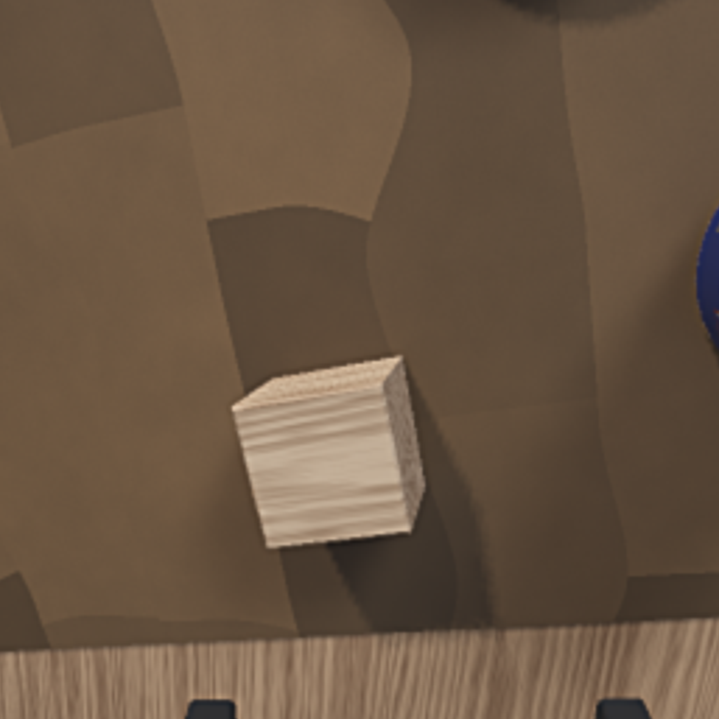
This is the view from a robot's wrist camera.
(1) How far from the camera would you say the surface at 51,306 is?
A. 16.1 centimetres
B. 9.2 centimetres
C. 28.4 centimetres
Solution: C
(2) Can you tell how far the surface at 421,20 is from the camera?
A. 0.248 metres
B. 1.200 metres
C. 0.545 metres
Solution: A
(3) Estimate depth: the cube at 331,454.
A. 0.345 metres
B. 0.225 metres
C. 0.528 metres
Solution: B
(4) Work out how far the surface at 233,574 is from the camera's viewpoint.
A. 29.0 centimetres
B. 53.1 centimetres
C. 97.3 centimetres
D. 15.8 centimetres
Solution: A
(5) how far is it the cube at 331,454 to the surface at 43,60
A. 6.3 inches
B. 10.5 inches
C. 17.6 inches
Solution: A
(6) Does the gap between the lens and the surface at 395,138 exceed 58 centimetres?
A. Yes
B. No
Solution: B
